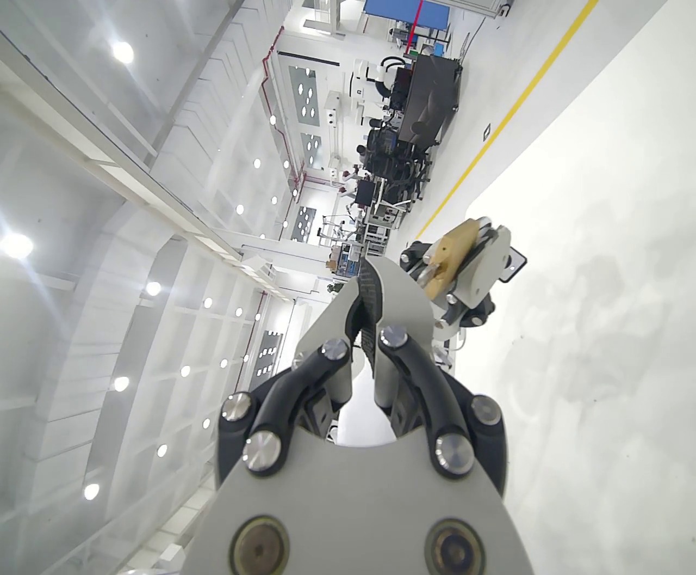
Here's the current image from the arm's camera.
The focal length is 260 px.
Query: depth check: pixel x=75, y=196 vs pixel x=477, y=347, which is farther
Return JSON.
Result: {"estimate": "pixel x=75, y=196"}
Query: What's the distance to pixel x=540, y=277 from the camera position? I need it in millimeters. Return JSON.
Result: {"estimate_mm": 389}
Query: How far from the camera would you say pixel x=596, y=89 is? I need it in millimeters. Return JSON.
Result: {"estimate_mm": 332}
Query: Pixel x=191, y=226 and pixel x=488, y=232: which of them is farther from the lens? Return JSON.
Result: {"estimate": "pixel x=191, y=226"}
